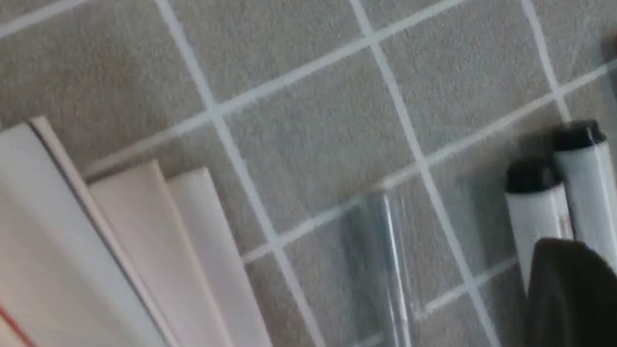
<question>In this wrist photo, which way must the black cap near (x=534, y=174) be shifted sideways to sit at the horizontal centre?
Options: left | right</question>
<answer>left</answer>
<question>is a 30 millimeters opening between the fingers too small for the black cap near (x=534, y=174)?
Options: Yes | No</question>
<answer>No</answer>
